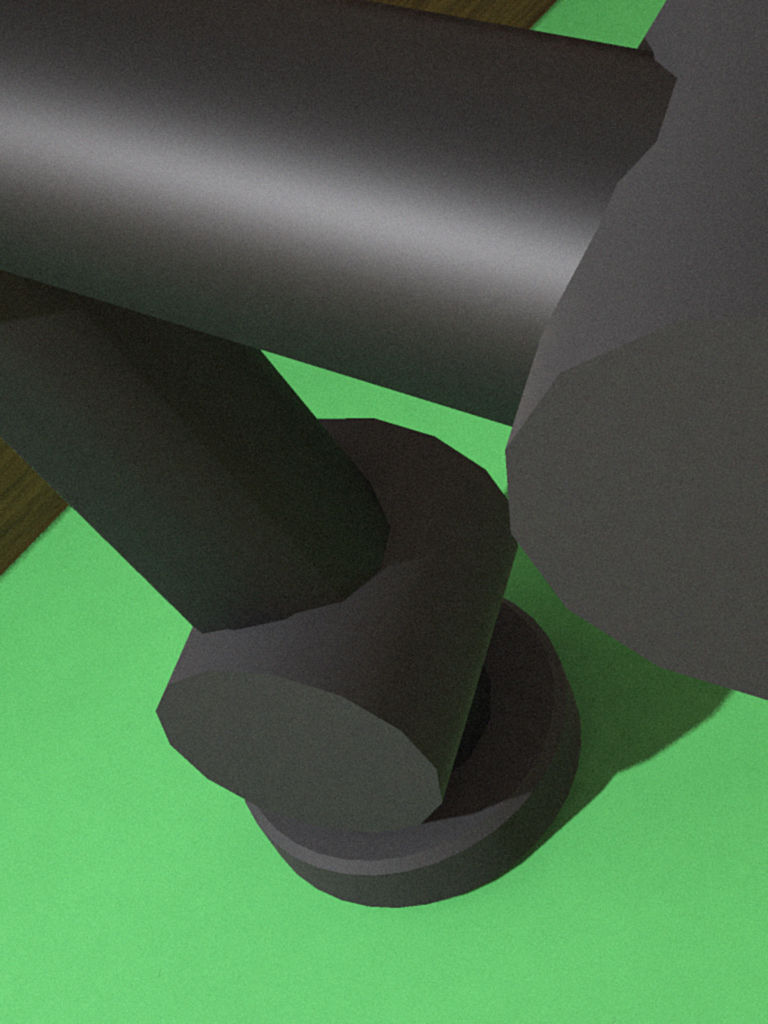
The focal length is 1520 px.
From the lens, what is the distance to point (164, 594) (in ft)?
1.712

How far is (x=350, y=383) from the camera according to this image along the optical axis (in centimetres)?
82.2

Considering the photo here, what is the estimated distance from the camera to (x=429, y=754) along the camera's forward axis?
52.0cm

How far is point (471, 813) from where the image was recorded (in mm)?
579

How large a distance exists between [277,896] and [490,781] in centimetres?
10.7

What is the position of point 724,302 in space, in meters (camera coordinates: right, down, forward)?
(0.053, -0.032, 0.234)

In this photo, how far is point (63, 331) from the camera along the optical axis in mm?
442

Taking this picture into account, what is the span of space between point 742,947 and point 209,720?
20.9cm

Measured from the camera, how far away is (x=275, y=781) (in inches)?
22.31

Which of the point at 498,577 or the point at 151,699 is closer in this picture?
the point at 498,577

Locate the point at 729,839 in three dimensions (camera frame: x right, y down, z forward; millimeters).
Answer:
(131, 124, 577)

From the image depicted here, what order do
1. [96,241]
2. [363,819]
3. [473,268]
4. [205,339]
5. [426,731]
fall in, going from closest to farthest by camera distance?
[473,268], [96,241], [205,339], [426,731], [363,819]

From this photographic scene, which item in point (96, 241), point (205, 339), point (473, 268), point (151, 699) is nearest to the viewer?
point (473, 268)

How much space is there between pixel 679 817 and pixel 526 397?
357 mm

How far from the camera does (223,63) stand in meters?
0.321

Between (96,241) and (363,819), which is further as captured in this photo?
(363,819)

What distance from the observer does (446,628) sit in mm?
539

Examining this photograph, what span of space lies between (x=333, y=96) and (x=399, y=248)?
3.6 centimetres

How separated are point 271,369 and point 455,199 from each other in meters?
0.225

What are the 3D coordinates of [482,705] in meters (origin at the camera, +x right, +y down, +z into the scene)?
(0.039, 0.076, 0.597)

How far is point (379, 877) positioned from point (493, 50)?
360 millimetres

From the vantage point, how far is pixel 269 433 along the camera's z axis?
49.3cm
